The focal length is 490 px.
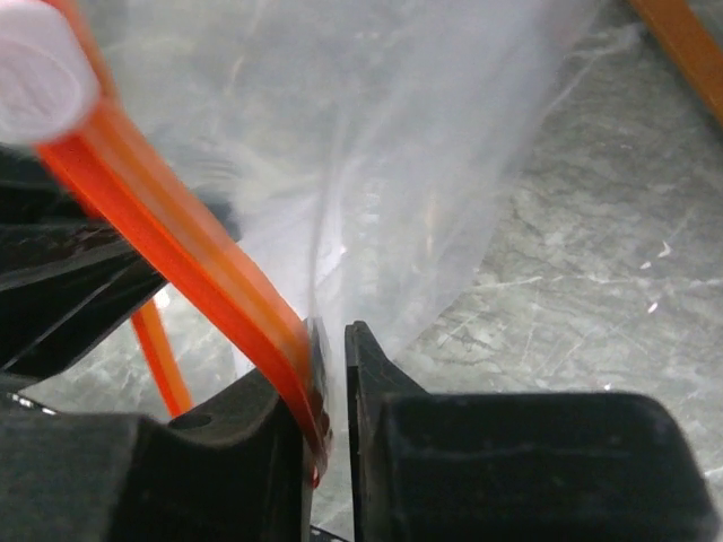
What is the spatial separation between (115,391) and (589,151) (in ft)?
1.31

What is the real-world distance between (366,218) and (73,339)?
0.23 m

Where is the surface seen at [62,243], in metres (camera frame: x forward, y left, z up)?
(0.121, 0.075, 0.007)

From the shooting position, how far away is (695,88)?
0.30 meters

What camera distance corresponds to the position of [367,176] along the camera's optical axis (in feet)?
1.13

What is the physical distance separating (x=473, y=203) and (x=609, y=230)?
0.316 ft

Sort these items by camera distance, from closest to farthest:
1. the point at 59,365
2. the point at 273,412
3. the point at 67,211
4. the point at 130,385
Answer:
1. the point at 273,412
2. the point at 67,211
3. the point at 59,365
4. the point at 130,385

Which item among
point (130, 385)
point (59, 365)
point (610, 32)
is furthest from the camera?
point (130, 385)

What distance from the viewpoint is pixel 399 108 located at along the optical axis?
334 mm

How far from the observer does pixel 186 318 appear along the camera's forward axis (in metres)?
0.38

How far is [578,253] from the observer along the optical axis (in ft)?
1.14

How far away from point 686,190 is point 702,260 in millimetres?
51

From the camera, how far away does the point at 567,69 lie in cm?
32.2

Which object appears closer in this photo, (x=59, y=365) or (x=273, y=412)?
(x=273, y=412)

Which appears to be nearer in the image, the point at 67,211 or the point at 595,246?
the point at 67,211

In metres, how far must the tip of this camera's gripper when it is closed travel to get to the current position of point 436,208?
0.22

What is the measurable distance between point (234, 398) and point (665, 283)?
0.35 meters

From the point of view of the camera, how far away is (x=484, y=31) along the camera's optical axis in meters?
0.32

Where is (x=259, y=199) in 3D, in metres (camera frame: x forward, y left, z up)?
(0.352, 0.074, 0.052)

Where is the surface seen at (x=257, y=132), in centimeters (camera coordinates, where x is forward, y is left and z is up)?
(34.2, 7.4, 9.7)

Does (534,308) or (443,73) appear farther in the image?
(534,308)

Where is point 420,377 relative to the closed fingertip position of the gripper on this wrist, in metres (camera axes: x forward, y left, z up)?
(0.225, -0.053, -0.063)

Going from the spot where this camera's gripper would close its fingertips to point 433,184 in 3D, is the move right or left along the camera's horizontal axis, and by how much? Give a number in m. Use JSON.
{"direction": "right", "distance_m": 0.058}

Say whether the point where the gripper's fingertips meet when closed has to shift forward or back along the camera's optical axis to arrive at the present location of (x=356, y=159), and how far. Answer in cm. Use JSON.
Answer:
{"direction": "forward", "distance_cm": 19.3}

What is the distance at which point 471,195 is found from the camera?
0.34 meters

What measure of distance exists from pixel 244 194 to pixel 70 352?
214mm

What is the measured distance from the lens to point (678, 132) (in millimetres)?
327
